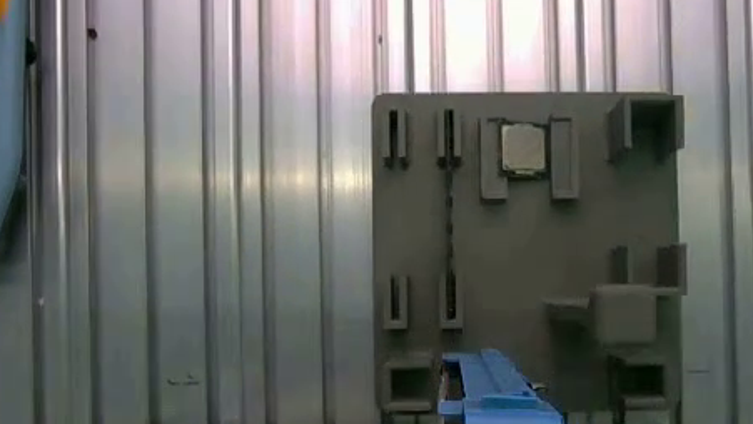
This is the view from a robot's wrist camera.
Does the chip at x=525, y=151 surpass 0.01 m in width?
Yes
